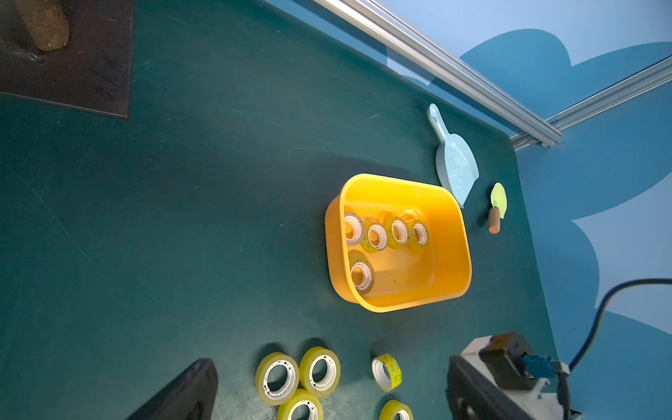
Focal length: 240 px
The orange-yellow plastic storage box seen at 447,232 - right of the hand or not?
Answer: yes
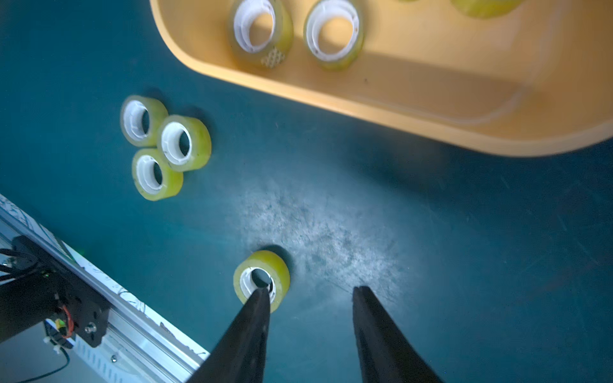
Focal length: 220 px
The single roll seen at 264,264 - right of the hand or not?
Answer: no
